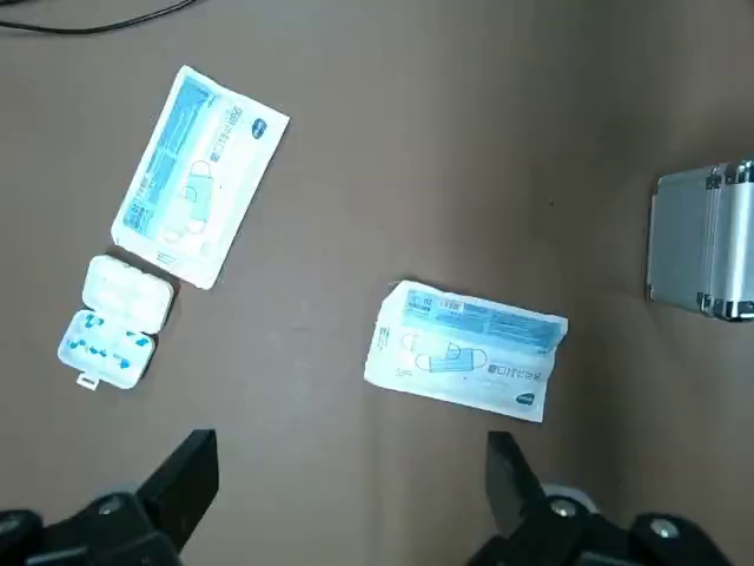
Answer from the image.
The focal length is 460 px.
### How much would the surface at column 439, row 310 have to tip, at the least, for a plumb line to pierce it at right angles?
around 2 degrees

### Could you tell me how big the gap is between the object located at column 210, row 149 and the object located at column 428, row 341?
around 209 mm

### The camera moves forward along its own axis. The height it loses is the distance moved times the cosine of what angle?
around 6 degrees

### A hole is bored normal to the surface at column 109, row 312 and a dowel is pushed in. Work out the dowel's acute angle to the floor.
around 85 degrees

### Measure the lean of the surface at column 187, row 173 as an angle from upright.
around 89 degrees

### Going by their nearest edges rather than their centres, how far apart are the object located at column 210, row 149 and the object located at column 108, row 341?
around 12 mm

